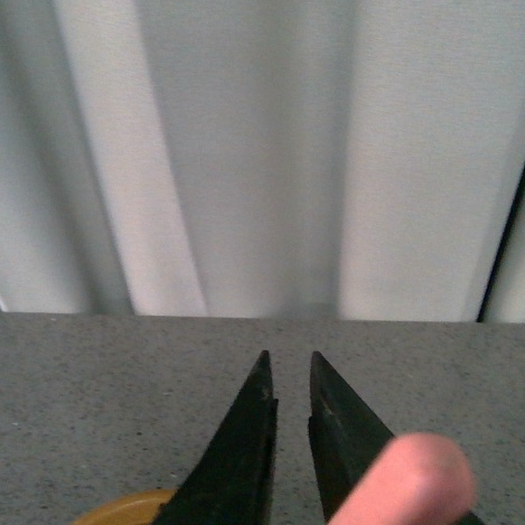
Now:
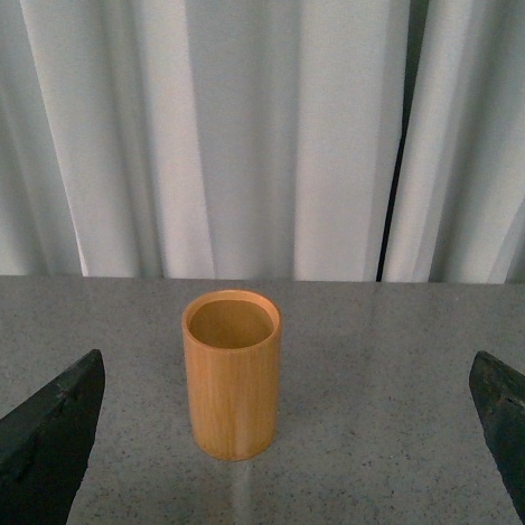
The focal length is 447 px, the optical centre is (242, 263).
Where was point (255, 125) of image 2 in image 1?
[264, 42]
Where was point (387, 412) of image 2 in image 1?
out of view
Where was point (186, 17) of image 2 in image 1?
out of view
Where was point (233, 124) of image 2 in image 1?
[217, 40]
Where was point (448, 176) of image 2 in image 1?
out of view
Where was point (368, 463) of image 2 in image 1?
out of view
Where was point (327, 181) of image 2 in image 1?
[408, 151]
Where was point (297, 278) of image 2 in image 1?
[345, 315]
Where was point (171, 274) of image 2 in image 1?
[139, 310]
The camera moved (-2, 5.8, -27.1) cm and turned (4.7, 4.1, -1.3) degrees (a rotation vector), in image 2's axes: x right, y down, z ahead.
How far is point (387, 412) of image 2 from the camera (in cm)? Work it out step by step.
Match in image 1: out of view, so can't triangulate
Depth ≈ 43.5 cm
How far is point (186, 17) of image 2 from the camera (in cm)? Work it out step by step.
Match in image 1: out of view, so can't triangulate
Depth ≈ 46.2 cm
